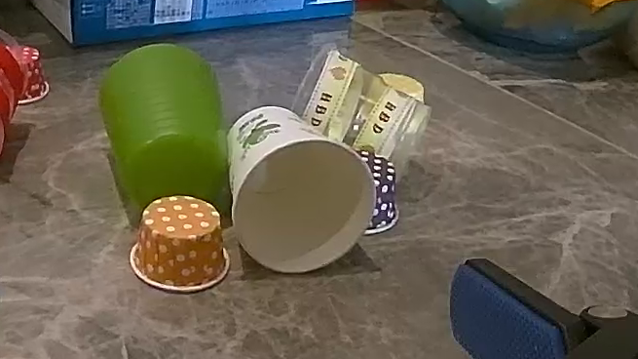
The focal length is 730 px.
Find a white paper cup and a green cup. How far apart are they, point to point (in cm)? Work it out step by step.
White paper cup: pixel (299, 194), depth ≈ 34.1 cm
Green cup: pixel (162, 126), depth ≈ 37.6 cm
Gap across the image ≈ 7.4 cm
Depth gap = 37.6 - 34.1 = 3.5 cm
Straight-line distance = sqrt(gap across the image^2 + depth gap^2) = sqrt(7.4^2 + 3.5^2) = 8.2 cm
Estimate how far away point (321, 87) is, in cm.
42.5
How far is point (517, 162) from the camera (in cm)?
47.8
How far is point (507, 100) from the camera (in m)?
0.574
